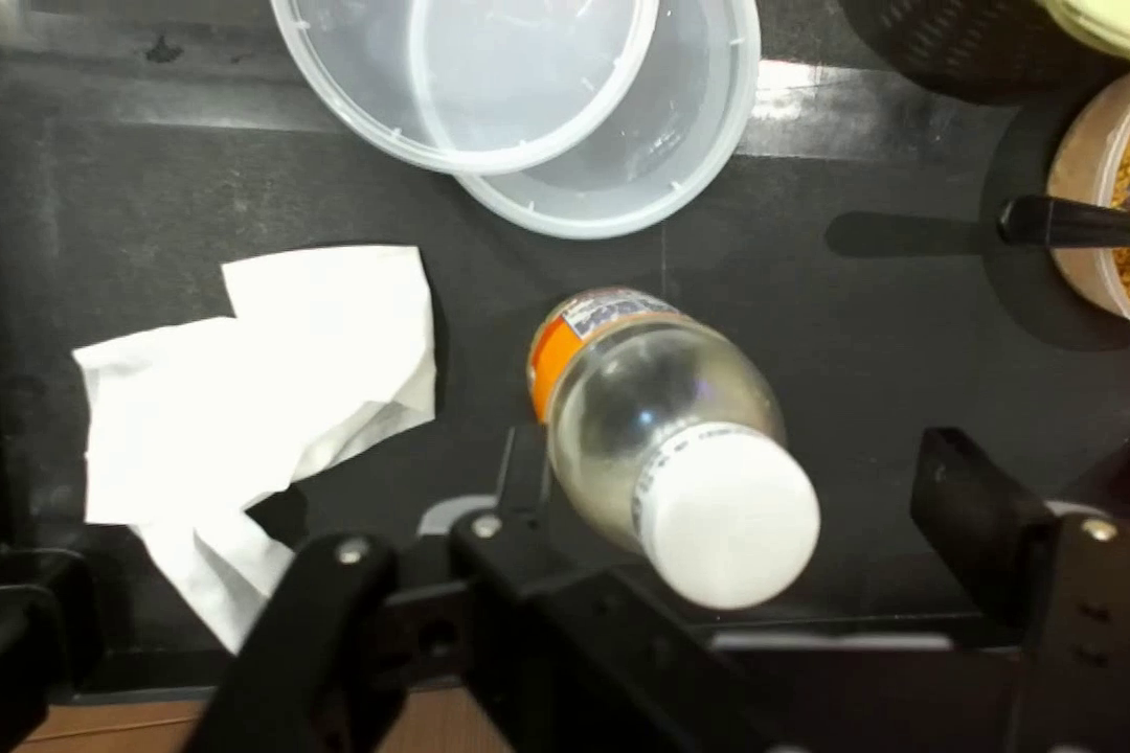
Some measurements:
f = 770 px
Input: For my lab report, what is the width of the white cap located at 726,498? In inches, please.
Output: ~1.4 in.
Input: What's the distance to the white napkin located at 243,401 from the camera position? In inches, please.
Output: ~10.3 in.
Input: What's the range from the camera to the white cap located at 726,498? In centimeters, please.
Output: ~14.5 cm.
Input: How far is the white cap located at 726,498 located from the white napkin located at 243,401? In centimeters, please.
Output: ~18.6 cm.
